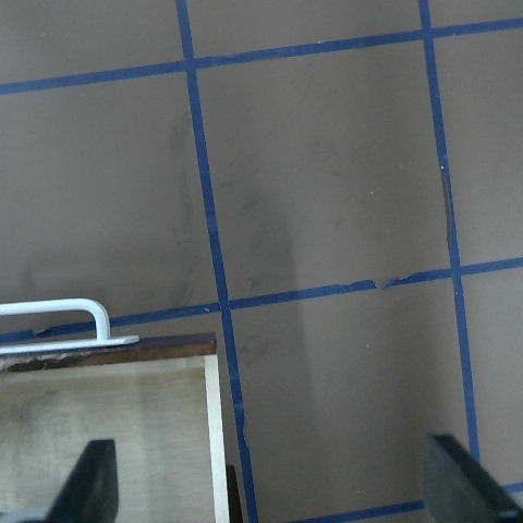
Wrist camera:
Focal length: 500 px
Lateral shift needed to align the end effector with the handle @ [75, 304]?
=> 12.0 centimetres left
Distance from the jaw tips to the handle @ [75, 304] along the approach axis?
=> roughly 19.5 centimetres
